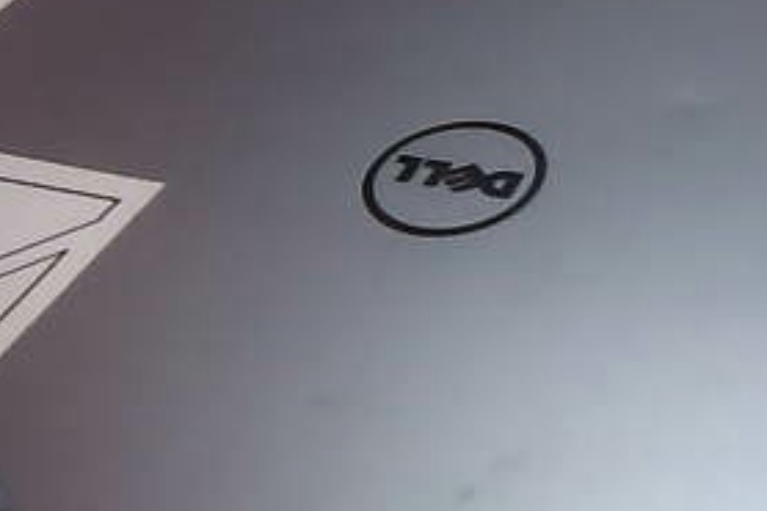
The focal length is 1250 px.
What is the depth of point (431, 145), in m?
0.280
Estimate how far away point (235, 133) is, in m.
0.293
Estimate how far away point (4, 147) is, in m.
0.303
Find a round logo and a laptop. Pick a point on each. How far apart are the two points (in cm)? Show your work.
Round logo: at (453, 178), depth ≈ 27.1 cm
Laptop: at (743, 354), depth ≈ 22.2 cm
Offset across the image ≈ 6.7 cm
Depth offset = 27.1 - 22.2 = 4.9 cm
Straight-line distance = sqrt(offset across the image^2 + depth offset^2) = sqrt(6.7^2 + 4.9^2) = 8.3 cm
